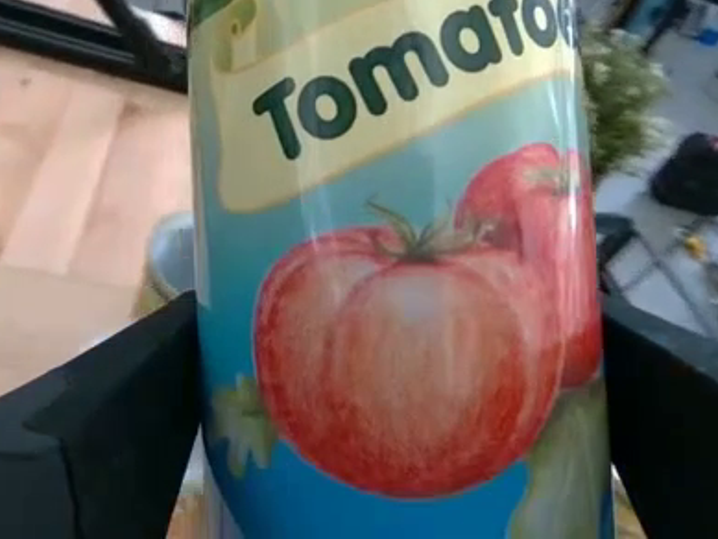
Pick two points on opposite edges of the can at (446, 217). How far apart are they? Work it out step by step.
Real size ≈ 5.6 cm
Opposite edges: (196, 227), (588, 212)
Size in pixels = sqrt((588 - 196)^2 + (227 - 212)^2) = 392 px
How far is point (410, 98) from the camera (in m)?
0.075
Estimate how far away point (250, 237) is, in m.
0.079
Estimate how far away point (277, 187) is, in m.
0.078
